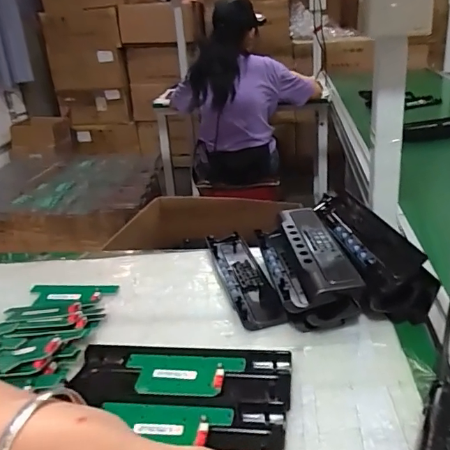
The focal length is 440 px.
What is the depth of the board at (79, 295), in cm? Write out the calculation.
Edges: (31, 293), (117, 293)
Actual span ≈ 13.2 cm
Span in pixels = 117 - 31 = 86 px
Depth = focal length × actual span / span in pixels = 440 × 13.2 / 86 = 67.5 cm
